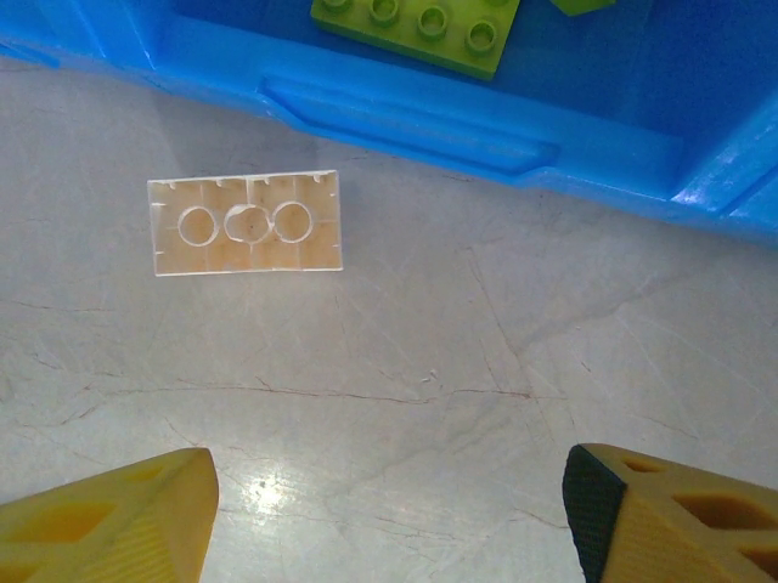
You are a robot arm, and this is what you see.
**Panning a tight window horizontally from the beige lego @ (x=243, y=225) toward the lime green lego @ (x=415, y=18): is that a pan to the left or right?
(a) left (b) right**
b

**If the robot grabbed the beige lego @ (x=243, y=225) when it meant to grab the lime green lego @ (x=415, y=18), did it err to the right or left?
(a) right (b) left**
b

